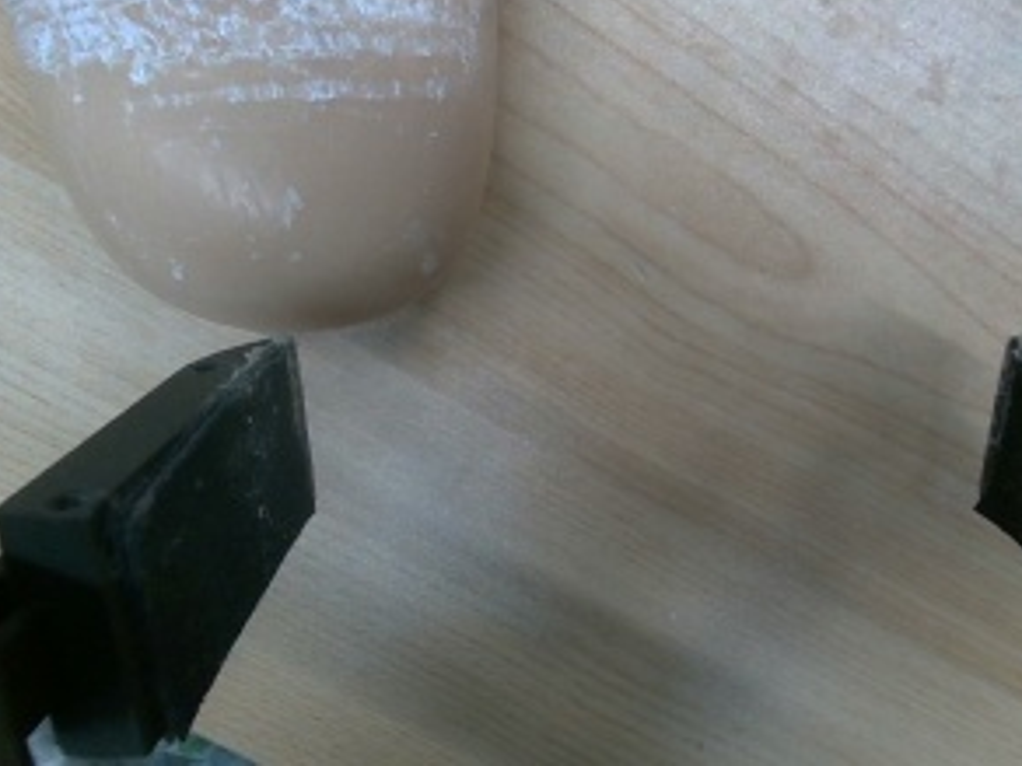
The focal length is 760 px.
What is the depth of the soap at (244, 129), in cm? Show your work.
Real span ≈ 5.1 cm
Edge pixels: (47, 129), (491, 129)
Span in pixels = 491 − 47 = 444 px
Distance from the camera = focal length × real span ÷ span in pixels = 760 × 5.1 ÷ 444 = 8.7 cm
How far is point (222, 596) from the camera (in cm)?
7.3
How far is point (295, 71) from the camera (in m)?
0.082
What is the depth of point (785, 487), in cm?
11.9
